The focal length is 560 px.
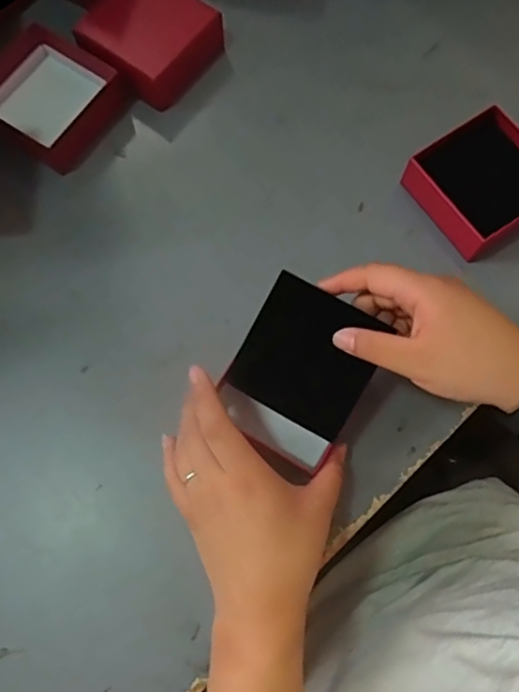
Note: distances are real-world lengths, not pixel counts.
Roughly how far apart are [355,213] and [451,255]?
3.26 inches

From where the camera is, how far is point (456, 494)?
19.82 inches

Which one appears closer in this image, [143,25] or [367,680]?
[367,680]

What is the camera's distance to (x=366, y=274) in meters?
0.341

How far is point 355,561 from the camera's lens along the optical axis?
0.479m

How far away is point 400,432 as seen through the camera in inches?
15.65

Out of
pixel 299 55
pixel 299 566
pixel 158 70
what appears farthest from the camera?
pixel 299 55

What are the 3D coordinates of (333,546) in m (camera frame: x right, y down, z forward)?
(0.050, 0.137, 0.373)

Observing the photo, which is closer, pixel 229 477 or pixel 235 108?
pixel 229 477

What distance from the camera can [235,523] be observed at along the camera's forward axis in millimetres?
317

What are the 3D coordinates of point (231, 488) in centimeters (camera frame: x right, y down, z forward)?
(-1.6, 8.3, 32.2)

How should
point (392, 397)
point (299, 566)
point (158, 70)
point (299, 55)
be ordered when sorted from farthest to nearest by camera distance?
point (299, 55) > point (158, 70) > point (392, 397) > point (299, 566)

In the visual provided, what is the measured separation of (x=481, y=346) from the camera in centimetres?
31.1

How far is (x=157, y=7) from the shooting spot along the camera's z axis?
0.469 m

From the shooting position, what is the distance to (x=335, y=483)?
1.154ft

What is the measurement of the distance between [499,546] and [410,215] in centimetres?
27.7

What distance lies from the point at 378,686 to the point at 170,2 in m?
0.530

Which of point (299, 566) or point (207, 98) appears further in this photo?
point (207, 98)

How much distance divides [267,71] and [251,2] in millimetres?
72

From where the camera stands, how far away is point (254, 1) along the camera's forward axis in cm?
51.2

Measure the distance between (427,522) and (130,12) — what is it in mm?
498

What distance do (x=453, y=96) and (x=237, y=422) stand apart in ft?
1.159

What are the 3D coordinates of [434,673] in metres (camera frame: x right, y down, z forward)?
(0.102, 0.192, 0.318)
